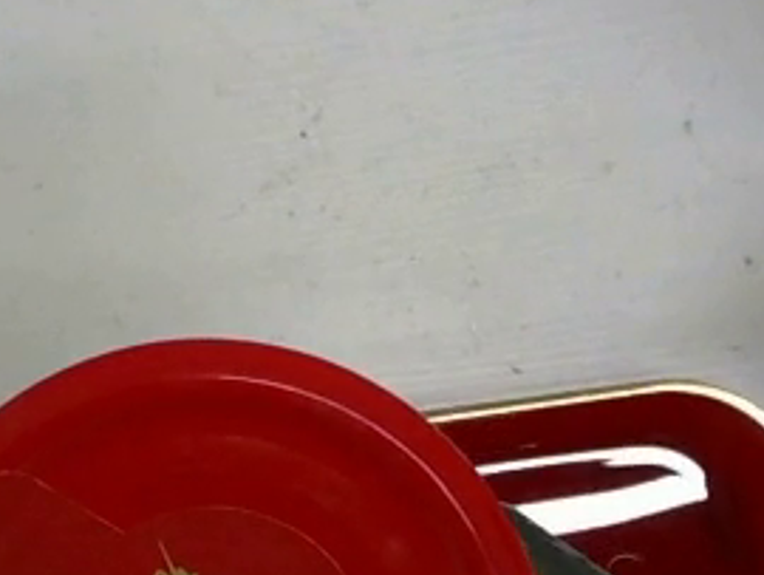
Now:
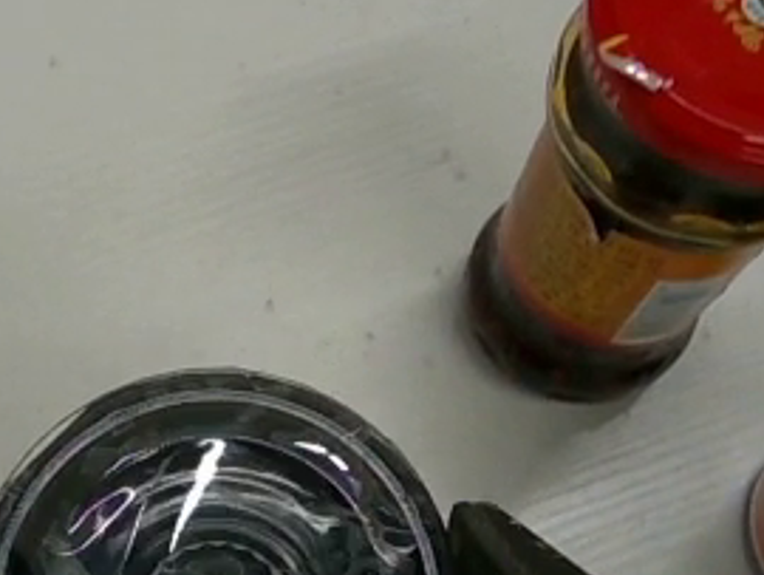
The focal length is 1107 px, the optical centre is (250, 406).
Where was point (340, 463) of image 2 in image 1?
moved
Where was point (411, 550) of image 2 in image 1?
moved
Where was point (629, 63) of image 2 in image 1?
out of view
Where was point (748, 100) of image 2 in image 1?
out of view
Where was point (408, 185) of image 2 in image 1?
out of view
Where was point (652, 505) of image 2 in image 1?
out of view
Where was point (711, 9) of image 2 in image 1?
out of view
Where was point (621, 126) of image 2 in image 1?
out of view
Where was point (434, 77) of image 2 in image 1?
out of view
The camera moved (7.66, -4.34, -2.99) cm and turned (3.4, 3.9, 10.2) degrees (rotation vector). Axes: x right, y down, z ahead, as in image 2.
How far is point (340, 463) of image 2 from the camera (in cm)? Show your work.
Same point in image 1: it moved, so can't triangulate
Depth ~ 14.4 cm
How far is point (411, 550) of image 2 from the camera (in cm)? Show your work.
Same point in image 1: it moved, so can't triangulate
Depth ~ 14.0 cm
